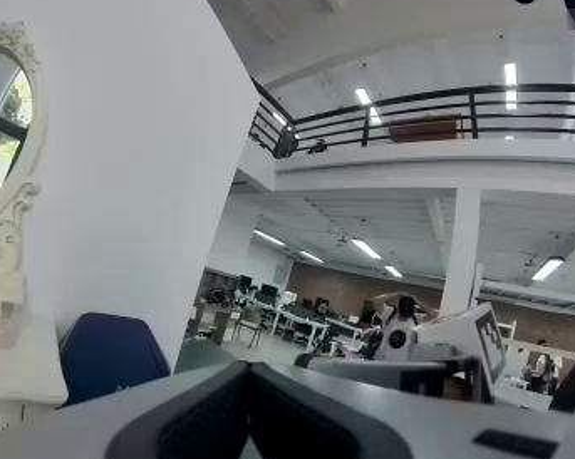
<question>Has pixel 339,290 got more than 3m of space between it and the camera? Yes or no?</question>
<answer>Yes.</answer>
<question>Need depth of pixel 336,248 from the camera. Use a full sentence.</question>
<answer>The distance from the camera to pixel 336,248 is 5.91m.</answer>
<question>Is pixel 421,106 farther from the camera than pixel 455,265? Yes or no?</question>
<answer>Yes.</answer>
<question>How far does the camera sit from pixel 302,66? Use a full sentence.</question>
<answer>By my estimate, pixel 302,66 is 4.37m from the camera.</answer>
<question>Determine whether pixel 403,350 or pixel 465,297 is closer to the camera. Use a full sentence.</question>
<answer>Measured from the camera, the closer of pixel 403,350 and pixel 465,297 is pixel 403,350.</answer>
